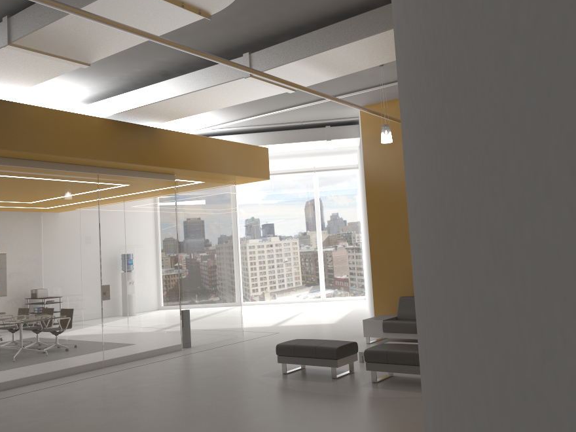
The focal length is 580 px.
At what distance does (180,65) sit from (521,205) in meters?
7.89

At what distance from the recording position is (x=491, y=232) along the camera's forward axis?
1.41m

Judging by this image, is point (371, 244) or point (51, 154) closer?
point (51, 154)

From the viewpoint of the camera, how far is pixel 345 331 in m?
12.0

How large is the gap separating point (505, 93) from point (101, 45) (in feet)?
20.0

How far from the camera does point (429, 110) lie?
2292 millimetres

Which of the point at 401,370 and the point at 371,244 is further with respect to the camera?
the point at 371,244

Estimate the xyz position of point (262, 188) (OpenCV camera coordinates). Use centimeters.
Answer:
(-89, -96, 1994)

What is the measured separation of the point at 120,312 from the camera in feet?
32.1

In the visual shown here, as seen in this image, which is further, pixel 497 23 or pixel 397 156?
pixel 397 156

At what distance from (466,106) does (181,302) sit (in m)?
9.81

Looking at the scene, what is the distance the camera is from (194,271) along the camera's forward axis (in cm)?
1122

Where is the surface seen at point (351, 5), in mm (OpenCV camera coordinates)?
(746, -2463, 6740)

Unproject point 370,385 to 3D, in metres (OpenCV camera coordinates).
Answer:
(1.00, 2.07, 7.15)

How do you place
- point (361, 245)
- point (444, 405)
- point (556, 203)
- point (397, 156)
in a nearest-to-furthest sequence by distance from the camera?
point (556, 203)
point (444, 405)
point (397, 156)
point (361, 245)

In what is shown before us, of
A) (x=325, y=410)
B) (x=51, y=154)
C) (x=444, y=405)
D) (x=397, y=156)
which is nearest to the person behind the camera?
(x=444, y=405)

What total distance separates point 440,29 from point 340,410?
4948 mm

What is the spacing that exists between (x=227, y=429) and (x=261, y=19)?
183 inches

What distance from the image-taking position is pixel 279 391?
7.11 m

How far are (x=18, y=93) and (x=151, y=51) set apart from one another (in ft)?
9.65

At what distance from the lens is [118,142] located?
941cm

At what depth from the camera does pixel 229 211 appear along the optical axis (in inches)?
480

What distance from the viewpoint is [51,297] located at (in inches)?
346
